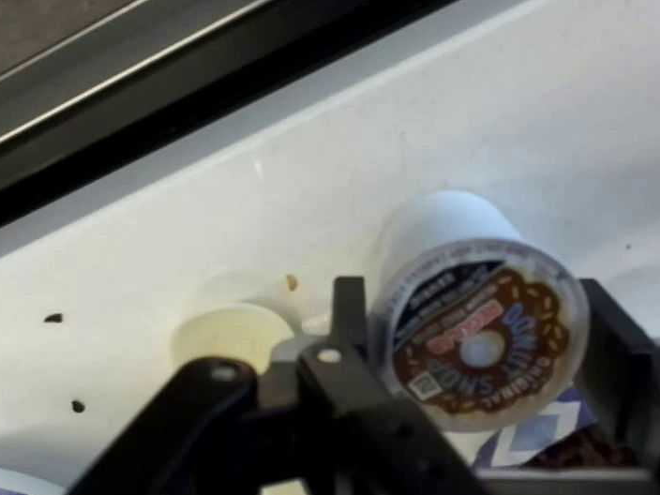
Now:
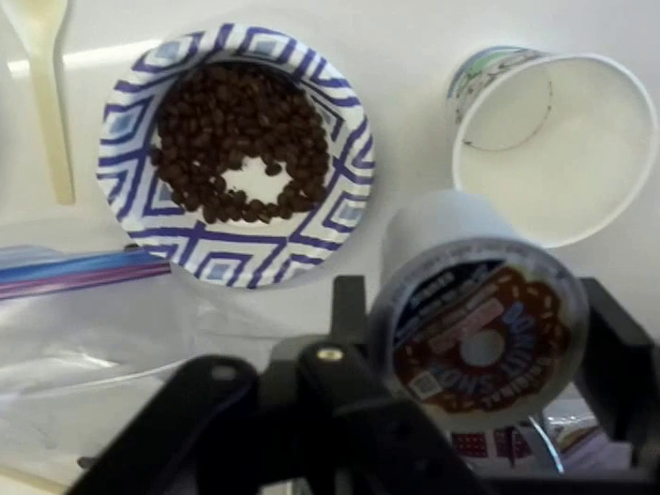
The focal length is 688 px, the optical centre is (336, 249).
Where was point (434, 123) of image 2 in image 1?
out of view
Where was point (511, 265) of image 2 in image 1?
moved
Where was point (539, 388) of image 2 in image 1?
moved
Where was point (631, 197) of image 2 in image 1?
out of view
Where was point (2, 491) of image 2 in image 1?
out of view
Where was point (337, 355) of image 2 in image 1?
on the gripper
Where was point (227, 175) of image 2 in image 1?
out of view
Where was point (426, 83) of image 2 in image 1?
out of view
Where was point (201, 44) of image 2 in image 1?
hidden
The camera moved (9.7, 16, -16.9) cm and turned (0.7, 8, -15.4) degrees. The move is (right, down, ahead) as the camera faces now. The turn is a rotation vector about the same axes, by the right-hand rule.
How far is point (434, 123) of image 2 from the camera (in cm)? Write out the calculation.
Match in image 1: out of view, so can't triangulate
Depth by eye ≈ 40.6 cm
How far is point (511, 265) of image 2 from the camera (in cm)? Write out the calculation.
Match in image 1: it moved, so can't triangulate
Depth by eye ≈ 14.3 cm
